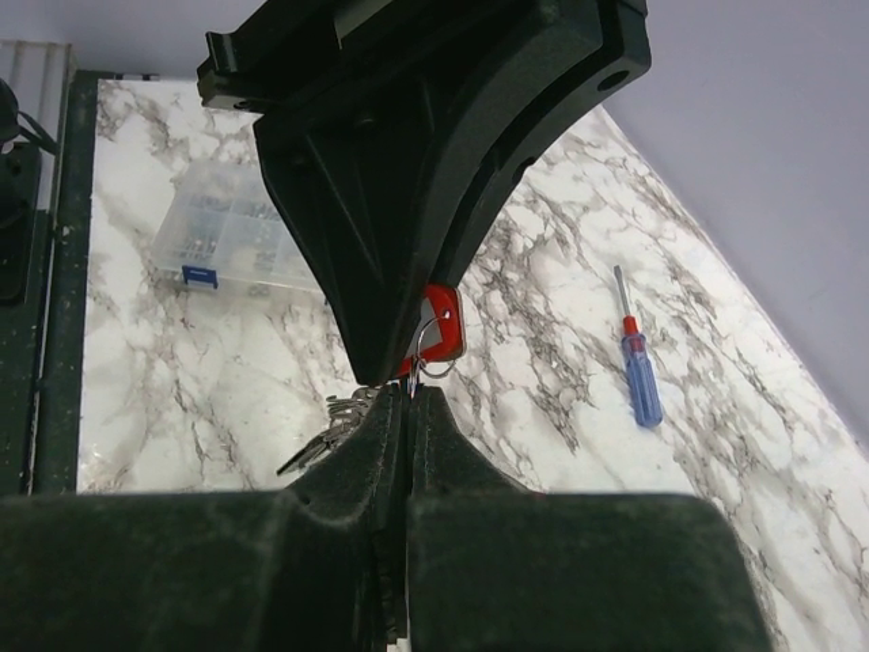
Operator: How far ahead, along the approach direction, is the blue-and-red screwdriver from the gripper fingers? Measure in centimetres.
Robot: approximately 21.5cm
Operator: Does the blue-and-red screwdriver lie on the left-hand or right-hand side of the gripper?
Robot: right
